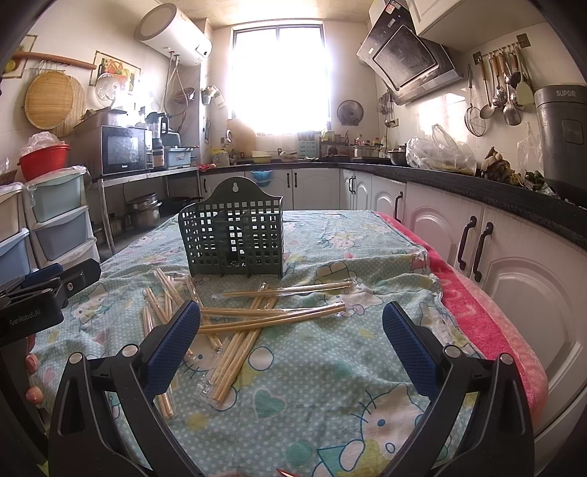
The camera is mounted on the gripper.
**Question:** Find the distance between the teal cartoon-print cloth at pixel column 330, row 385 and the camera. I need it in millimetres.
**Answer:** 167

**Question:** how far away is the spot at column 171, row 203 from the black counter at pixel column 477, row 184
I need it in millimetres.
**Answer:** 1843

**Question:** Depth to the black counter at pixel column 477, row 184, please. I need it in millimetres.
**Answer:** 323

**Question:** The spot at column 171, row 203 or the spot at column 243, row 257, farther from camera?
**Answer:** spot at column 171, row 203

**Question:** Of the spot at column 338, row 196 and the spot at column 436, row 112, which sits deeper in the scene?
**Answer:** spot at column 338, row 196

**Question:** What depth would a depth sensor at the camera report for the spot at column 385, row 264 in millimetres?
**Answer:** 368

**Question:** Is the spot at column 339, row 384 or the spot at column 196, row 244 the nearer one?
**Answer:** spot at column 339, row 384

